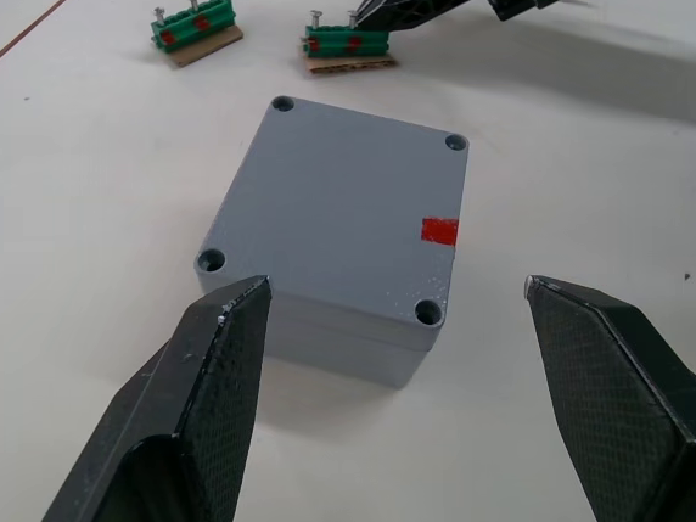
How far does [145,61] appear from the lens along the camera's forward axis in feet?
0.850

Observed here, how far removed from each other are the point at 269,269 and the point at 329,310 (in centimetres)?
2.0

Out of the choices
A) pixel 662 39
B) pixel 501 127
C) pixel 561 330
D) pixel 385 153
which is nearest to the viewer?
pixel 561 330

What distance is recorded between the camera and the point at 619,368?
2.53 inches

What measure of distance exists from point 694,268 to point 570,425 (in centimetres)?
18.1

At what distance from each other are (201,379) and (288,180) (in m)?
0.098

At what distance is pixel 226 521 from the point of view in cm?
6.8

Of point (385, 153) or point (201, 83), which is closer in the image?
point (385, 153)

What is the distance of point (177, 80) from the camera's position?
0.252 metres

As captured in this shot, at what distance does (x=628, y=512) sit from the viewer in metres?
0.062

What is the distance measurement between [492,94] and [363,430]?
0.195 m

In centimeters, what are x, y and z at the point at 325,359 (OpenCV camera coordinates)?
(-0.8, 3.4, 16.7)

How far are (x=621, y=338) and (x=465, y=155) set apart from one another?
0.355 ft

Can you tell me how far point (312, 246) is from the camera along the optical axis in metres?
0.139

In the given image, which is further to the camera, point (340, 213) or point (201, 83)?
point (201, 83)

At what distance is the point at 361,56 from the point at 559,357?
0.736 feet

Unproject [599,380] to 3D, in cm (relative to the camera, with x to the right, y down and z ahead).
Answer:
(3.7, 1.8, 7.0)

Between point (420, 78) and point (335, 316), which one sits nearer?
point (335, 316)

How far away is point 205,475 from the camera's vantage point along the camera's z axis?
0.060 metres

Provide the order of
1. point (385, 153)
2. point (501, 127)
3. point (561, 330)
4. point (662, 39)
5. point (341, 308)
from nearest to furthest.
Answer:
point (561, 330) < point (341, 308) < point (385, 153) < point (501, 127) < point (662, 39)

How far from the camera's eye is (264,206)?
0.146 metres

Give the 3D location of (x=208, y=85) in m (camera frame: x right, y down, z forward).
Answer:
(-0.074, -0.093, 0.252)

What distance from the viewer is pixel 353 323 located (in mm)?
137
